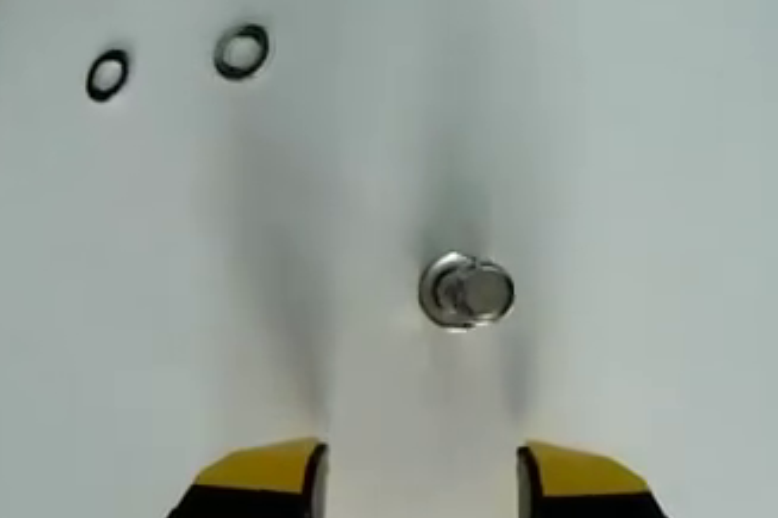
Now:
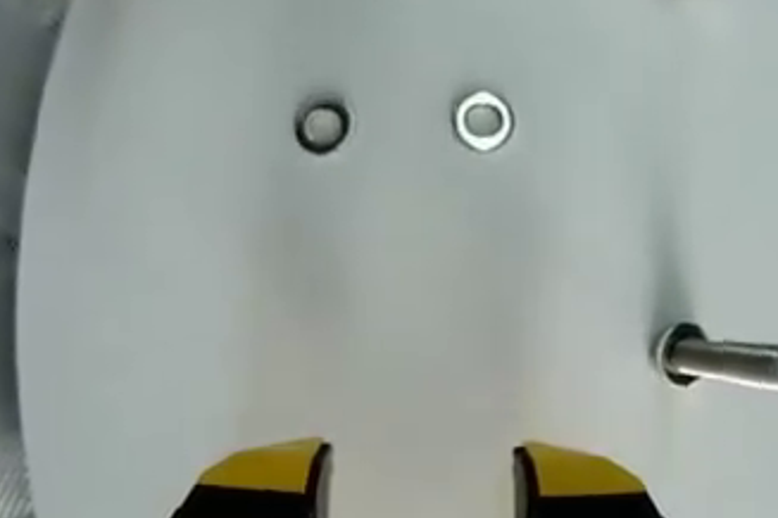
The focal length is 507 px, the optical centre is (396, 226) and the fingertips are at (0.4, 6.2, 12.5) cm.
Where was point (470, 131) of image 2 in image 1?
[233, 67]
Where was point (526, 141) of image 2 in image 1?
[286, 73]
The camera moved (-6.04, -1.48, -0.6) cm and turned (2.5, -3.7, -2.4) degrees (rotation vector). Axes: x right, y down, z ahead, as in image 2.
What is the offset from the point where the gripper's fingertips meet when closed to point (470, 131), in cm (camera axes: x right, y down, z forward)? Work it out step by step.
In image 1: (233, 67)
Lens distortion: significant, but it mostly cancels in the depth
Without the rotation = (233, 67) rotated by (-2.5, 3.7, 2.4) degrees = (276, 88)
Parallax in x = 276 - 470 = -194 px
Pixels from centre = 276 - 396 = -120 px
Depth = (focal length * move right - pixels from centre * move ahead) / parallax = (507 * (-6.04) - (-120) * (-0.6)) / (-194) = (-3062.28 - 72) / (-194) = -3134.28 / (-194) = 16.2 cm
Right of the camera = (x - centre x) * depth / focal length = (470 - 396) * 16.2 / 507 = 2.4 cm
Down from the camera = (y - centre y) * depth / focal length = (131 - 226) * 16.2 / 507 = -3.0 cm
Offset = (right, down, depth) - fingertips = (2.4, -3.0, 16.2) - (0.4, 6.2, 12.5) = (2.0, -9.2, 3.7) cm
Between the fingers? no
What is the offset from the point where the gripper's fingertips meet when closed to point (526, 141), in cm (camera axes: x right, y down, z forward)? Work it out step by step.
In image 1: (286, 73)
Lens distortion: small
Without the rotation = (286, 73) rotated by (-2.5, 3.7, 2.4) degrees = (327, 95)
Parallax in x = 327 - 526 = -199 px
Pixels from centre = 327 - 396 = -69 px
Depth = (focal length * move right - pixels from centre * move ahead) / parallax = (507 * (-6.04) - (-69) * (-0.6)) / (-199) = (-3062.28 - 41.4) / (-199) = -3103.68 / (-199) = 15.6 cm
Right of the camera ≈ 4.2 cm
Down from the camera ≈ -2.7 cm
Offset = (right, down, depth) - fingertips = (4.2, -2.7, 15.6) - (0.4, 6.2, 12.5) = (3.8, -8.9, 3.1) cm
Between the fingers? no
